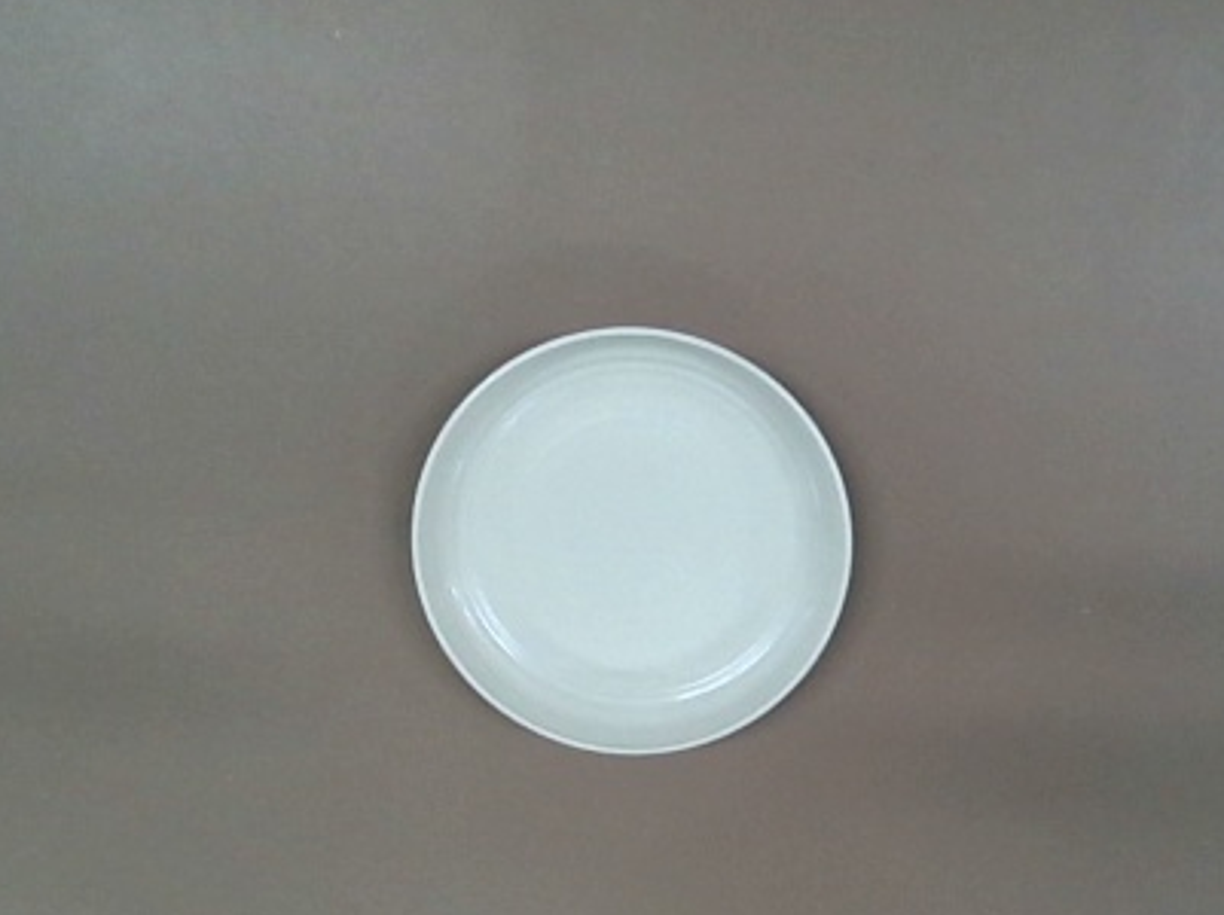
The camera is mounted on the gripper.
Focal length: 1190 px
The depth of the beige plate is 555 millimeters.
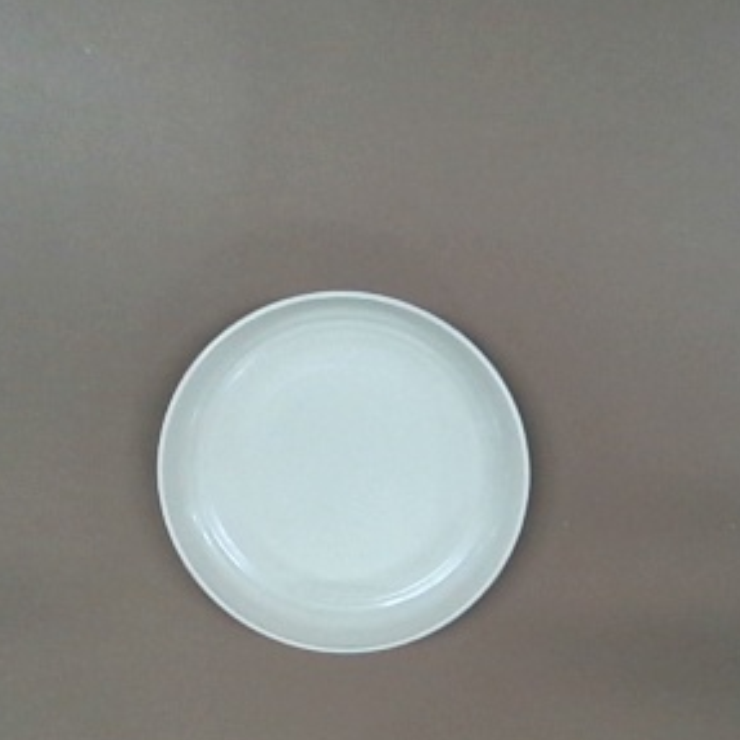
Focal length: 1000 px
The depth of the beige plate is 555 millimeters.
